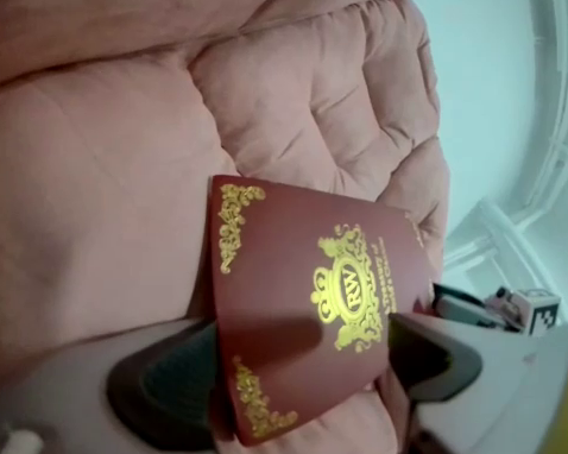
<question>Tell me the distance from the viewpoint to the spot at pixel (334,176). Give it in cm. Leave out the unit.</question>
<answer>28.8</answer>
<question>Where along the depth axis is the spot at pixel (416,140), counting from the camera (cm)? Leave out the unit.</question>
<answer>35.1</answer>
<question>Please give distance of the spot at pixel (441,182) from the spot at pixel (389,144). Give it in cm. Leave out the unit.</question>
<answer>18.8</answer>
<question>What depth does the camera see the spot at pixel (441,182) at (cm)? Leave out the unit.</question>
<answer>35.7</answer>
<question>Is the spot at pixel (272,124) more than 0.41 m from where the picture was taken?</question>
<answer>No</answer>
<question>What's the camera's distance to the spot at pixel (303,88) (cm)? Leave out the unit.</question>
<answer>18.5</answer>
